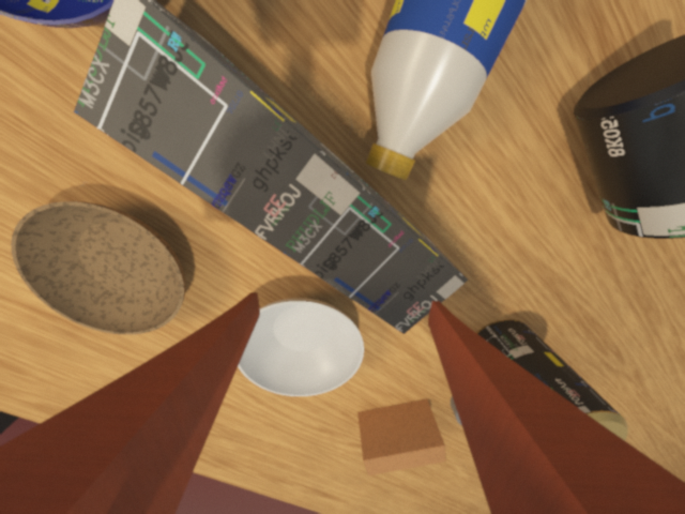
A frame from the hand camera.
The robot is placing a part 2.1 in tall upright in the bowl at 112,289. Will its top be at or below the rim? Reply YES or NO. NO
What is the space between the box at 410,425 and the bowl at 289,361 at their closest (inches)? Approximately 4.0 in
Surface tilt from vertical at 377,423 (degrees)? Approximately 0 deg
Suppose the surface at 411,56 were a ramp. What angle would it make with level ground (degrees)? Approximately 34 deg
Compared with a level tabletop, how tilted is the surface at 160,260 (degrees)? Approximately 0 deg
